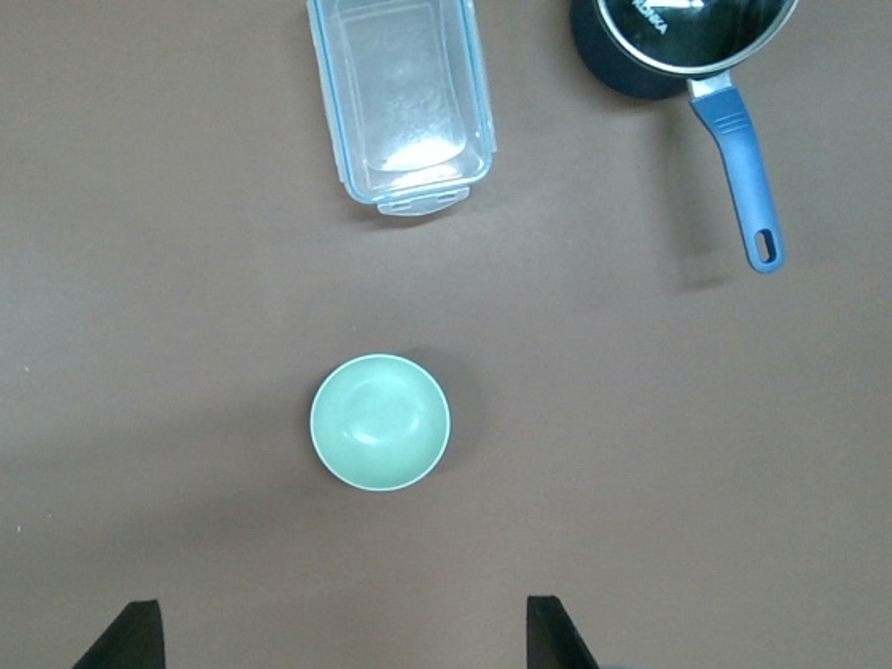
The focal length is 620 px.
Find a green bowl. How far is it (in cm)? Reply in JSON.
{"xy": [379, 410], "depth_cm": 63.8}
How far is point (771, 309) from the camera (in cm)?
61.4
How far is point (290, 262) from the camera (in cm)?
62.0
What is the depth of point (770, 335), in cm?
61.7
